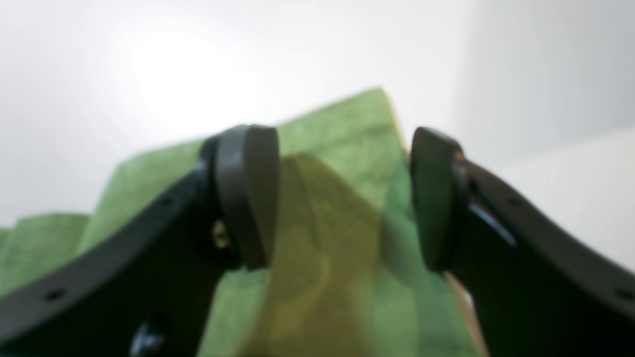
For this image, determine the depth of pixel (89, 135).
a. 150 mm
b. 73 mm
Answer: a.
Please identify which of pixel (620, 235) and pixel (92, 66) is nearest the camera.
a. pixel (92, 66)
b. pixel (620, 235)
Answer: b.
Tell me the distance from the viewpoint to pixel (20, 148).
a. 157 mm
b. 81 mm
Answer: a.
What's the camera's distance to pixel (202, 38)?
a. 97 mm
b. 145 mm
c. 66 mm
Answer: b.
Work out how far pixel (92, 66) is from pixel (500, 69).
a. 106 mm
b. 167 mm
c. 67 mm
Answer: b.
